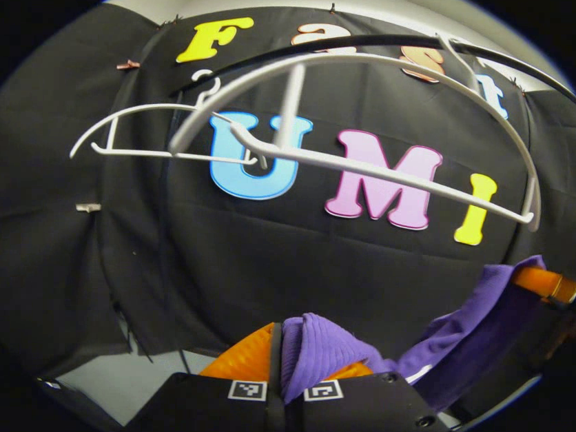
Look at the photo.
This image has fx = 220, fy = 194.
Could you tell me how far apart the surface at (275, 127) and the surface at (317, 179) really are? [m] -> 0.216 m
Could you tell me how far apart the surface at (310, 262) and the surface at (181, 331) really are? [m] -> 0.760 m
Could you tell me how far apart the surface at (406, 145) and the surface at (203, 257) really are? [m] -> 0.801 m
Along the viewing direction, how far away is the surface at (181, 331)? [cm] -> 84.0 cm
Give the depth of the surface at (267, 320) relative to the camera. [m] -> 0.786 m
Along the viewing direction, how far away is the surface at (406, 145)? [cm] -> 57.5 cm
